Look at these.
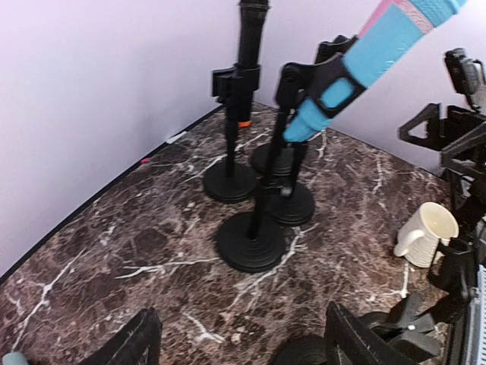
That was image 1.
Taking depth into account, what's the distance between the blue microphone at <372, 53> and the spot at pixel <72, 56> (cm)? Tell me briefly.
They're about 43.1 cm apart.

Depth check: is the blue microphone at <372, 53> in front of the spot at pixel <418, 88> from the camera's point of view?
yes

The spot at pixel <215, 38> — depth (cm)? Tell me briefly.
Looks like 64.2 cm.

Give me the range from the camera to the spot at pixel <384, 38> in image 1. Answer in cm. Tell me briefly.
About 14.8 cm.

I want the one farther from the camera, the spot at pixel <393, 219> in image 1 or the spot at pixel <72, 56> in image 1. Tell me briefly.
The spot at pixel <393, 219> in image 1 lies farther out.

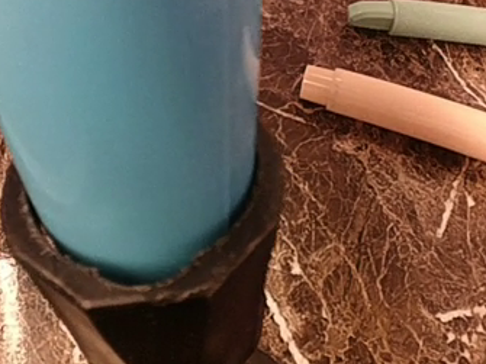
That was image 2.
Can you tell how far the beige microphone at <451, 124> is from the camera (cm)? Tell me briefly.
Roughly 32.5 cm.

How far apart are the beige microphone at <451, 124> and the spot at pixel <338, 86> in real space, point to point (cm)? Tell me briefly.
roughly 8.4 cm

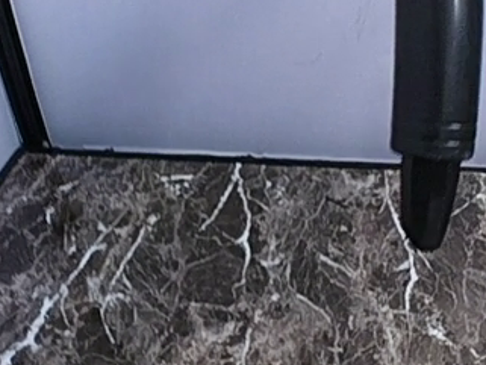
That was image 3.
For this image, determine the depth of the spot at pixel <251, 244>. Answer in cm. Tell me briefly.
I'd say 51.9 cm.

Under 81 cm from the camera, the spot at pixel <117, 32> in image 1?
yes

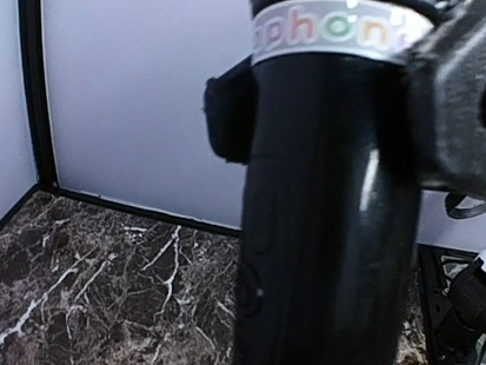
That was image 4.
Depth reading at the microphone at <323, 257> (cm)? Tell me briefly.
Maybe 6.3 cm.

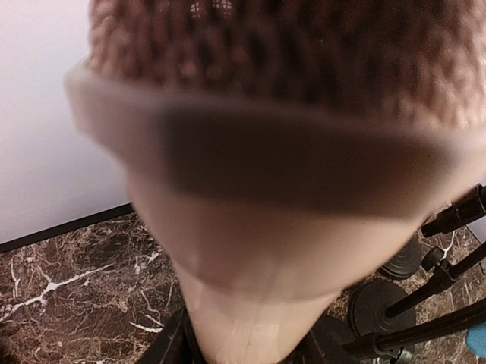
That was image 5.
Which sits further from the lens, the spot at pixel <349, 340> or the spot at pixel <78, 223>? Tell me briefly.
The spot at pixel <78, 223> lies farther out.

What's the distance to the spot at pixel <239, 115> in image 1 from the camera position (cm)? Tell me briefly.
Looks like 42.5 cm.

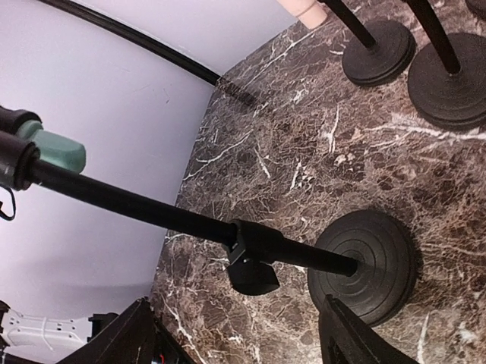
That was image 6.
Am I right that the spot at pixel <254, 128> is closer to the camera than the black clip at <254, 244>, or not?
no

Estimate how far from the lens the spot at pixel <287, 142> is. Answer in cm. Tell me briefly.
Somewhere near 37.8 cm.

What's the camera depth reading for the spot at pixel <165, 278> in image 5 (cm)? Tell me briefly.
Roughly 32.0 cm.

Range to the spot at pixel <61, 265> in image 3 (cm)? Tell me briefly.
About 50.5 cm from the camera.

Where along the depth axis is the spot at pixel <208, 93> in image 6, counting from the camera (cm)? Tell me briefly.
It's roughly 82.6 cm from the lens.

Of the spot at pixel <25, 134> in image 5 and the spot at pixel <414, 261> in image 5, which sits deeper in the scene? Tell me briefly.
The spot at pixel <414, 261> in image 5.

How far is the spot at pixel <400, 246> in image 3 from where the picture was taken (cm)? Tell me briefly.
It's roughly 50.4 cm from the lens.

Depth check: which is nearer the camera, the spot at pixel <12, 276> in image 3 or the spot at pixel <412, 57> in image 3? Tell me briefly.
That would be the spot at pixel <412, 57> in image 3.

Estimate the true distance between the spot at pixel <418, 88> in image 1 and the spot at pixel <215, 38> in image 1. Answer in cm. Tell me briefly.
Straight line: 57.6 cm.

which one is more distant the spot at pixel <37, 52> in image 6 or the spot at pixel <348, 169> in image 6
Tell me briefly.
My answer is the spot at pixel <37, 52> in image 6.

